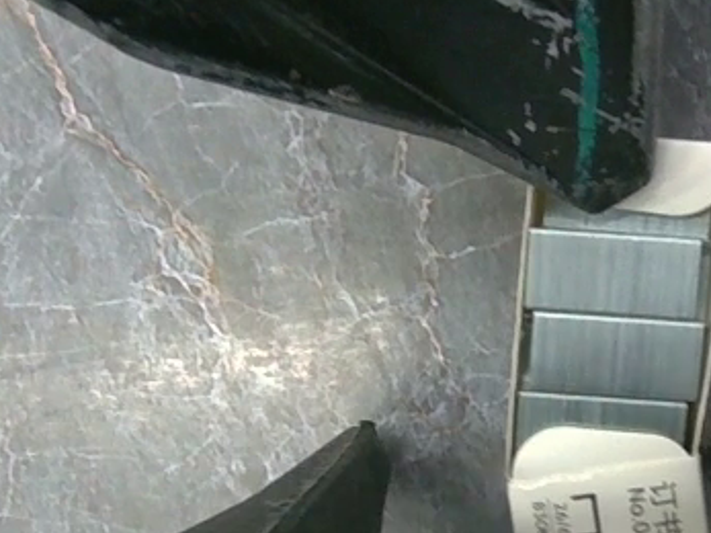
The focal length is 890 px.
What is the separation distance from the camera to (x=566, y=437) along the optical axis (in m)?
0.13

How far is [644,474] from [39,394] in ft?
0.35

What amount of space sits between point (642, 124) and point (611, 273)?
2.8cm

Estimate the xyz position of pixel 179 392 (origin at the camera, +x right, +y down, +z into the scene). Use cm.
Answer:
(-3.0, 2.2, 16.4)

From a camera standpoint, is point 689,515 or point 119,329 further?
point 119,329

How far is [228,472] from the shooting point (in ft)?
0.54

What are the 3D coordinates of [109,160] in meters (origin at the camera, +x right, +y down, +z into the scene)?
(-0.040, -0.017, 0.163)

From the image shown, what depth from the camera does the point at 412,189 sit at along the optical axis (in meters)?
0.15

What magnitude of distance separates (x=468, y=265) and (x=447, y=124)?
40 mm

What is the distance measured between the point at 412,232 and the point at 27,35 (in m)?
0.07

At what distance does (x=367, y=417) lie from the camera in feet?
0.51

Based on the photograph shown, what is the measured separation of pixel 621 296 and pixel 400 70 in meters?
0.05

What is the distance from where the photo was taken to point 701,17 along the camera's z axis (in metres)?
0.14

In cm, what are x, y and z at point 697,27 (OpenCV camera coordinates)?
(5.4, -3.8, 13.6)

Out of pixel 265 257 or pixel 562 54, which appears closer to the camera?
pixel 562 54

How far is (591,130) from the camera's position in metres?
0.12

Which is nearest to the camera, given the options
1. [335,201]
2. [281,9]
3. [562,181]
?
[281,9]

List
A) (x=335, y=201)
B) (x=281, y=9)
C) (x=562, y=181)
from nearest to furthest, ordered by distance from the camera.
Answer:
(x=281, y=9), (x=562, y=181), (x=335, y=201)

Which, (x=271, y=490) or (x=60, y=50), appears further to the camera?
(x=60, y=50)

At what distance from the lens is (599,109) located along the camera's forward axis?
0.365 feet

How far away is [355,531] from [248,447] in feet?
0.13

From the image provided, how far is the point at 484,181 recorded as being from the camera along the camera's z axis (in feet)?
0.48

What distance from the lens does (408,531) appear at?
156 mm
